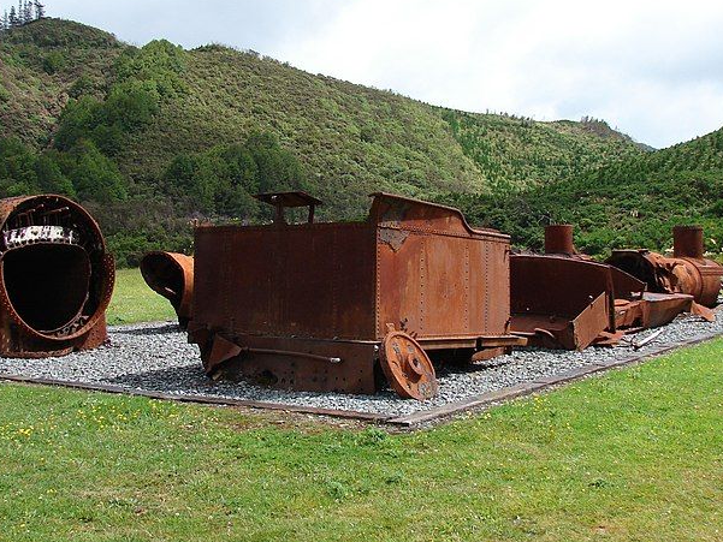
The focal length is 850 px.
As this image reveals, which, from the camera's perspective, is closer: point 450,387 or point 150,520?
point 150,520

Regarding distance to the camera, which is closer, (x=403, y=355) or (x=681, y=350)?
(x=403, y=355)

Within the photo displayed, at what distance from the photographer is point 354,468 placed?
5.73m

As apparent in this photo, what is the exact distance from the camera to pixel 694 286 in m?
18.3

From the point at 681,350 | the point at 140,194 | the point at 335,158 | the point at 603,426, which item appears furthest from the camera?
the point at 335,158

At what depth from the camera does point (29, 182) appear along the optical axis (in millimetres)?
47702

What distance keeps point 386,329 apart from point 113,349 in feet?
20.5

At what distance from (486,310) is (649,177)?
43362mm

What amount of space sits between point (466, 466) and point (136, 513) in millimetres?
2168

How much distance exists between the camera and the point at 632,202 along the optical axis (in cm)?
4425

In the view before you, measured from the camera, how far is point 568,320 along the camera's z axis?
1396cm

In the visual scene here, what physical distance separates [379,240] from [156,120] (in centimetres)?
6141

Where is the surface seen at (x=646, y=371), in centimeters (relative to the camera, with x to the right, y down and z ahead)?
(337, 120, 1007)

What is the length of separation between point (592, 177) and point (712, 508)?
177 ft

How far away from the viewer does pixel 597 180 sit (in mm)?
53547

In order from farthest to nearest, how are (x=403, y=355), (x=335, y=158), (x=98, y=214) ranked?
(x=335, y=158), (x=98, y=214), (x=403, y=355)

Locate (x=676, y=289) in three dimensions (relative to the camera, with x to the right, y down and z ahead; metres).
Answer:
(6.46, 0.37, 17.41)

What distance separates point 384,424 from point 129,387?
137 inches

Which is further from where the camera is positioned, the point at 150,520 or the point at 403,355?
the point at 403,355

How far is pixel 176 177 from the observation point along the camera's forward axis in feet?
174

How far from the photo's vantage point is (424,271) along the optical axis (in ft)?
30.5

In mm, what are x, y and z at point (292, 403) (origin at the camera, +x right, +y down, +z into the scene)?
(-650, 1256, 8116)

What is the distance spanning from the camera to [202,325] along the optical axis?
10011mm
